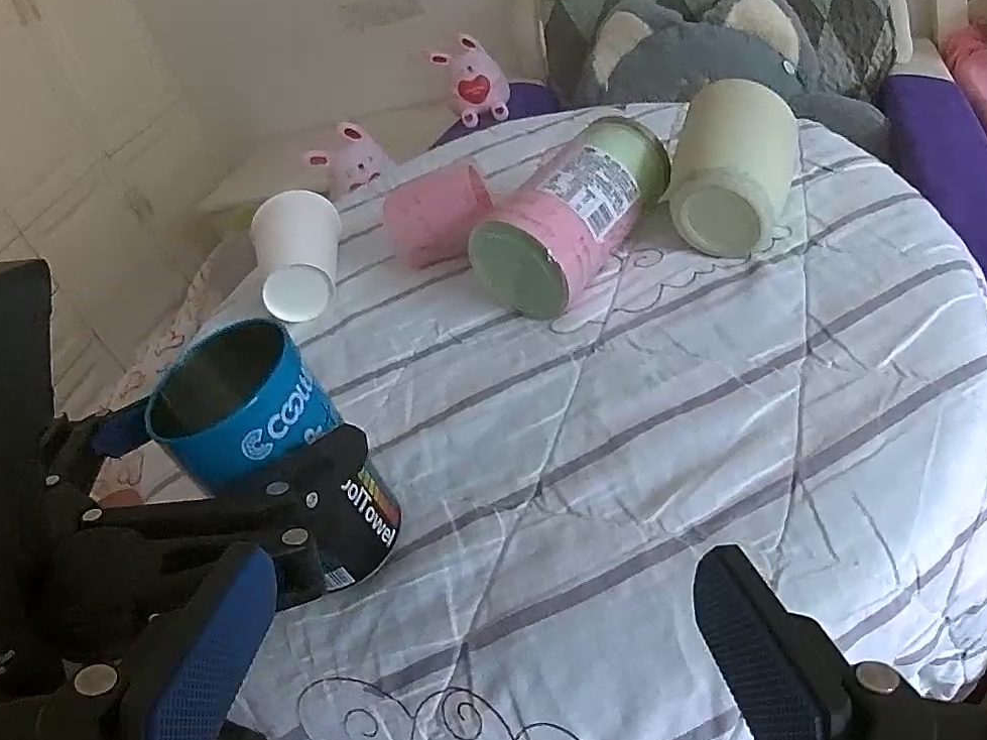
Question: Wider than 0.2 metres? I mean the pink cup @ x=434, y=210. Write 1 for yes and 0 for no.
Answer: 0

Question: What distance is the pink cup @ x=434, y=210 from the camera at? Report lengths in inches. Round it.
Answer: Approx. 16 inches.

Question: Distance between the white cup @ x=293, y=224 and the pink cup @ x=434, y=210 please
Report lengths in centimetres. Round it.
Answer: Approx. 11 centimetres.

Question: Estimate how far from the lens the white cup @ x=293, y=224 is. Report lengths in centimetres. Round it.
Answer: Approx. 43 centimetres.

